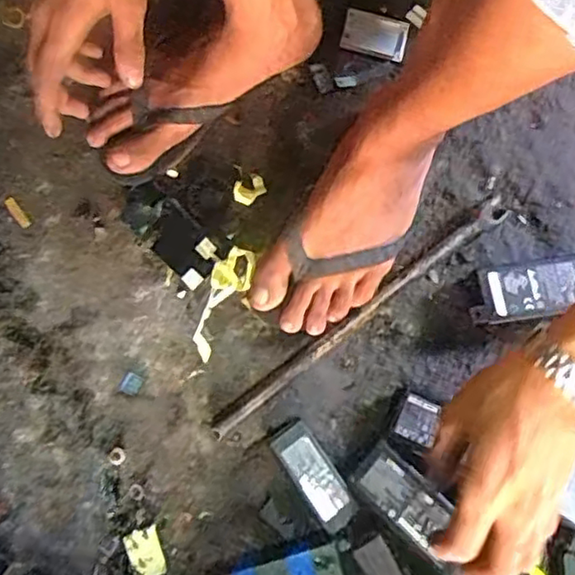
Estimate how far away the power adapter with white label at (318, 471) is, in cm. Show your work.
Opposite edges: (281, 428), (345, 527)
True size: about 9.6 cm
Size in the image = sqrt((345 - 281)^2 + (527 - 428)^2) = 118 px
Focal length: about 640 px
Distance from the camera = focal length * true size / size in the image = 640 * 9.6 / 118 = 52.1 cm
